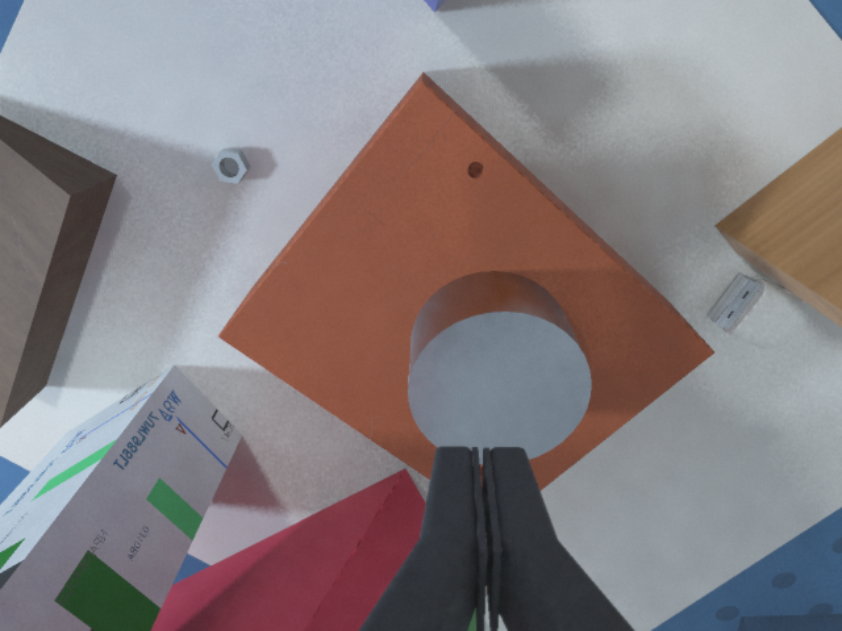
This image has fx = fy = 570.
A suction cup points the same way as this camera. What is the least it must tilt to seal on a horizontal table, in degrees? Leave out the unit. 26
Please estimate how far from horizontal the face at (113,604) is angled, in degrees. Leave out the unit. 90
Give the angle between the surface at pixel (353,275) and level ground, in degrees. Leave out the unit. 0
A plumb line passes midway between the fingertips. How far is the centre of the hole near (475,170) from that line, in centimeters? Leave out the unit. 4
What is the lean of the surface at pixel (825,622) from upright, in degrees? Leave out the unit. 0
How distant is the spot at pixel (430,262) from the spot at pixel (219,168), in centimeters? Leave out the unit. 8
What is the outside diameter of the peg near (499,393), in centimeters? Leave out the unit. 5
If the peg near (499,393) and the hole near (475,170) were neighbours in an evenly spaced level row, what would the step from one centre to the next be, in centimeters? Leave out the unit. 5
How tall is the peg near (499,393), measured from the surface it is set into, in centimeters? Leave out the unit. 3
